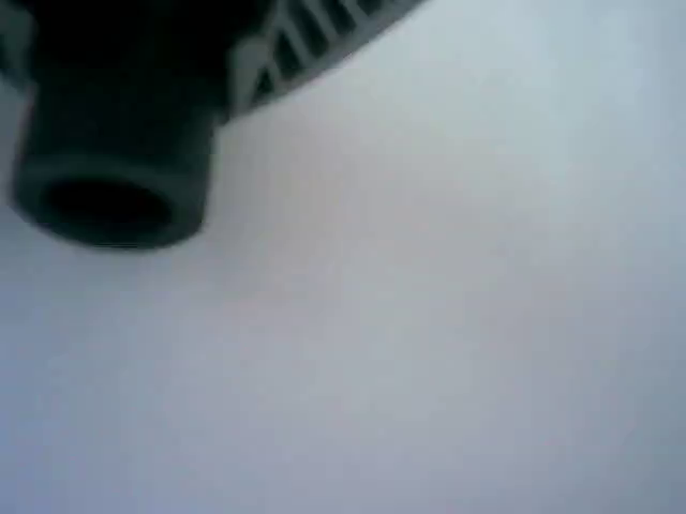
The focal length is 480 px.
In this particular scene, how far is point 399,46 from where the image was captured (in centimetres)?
10.9

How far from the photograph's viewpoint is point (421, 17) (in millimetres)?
107

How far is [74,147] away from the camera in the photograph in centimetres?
6.0

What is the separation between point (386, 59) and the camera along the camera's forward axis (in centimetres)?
11.1

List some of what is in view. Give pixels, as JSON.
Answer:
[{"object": "black sleeve", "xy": [108, 161]}]
